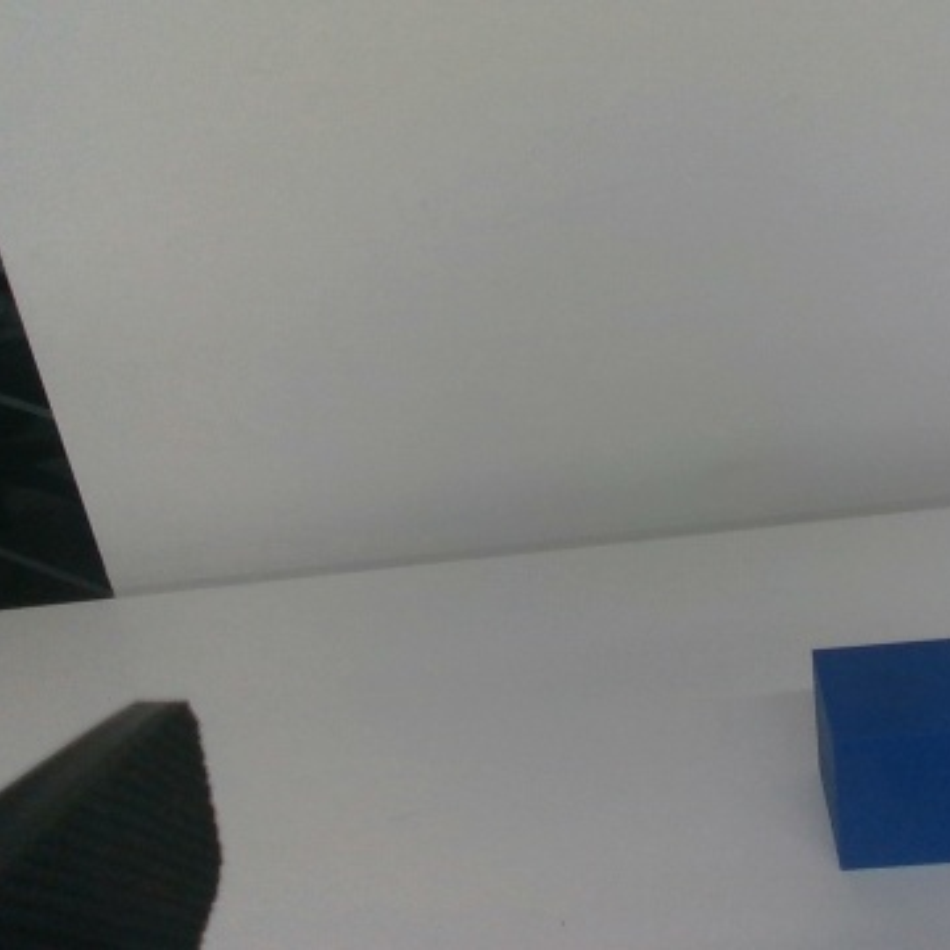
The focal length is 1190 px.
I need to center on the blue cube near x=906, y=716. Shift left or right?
Easy: right.

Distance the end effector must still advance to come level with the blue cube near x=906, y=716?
About 0.205 m.

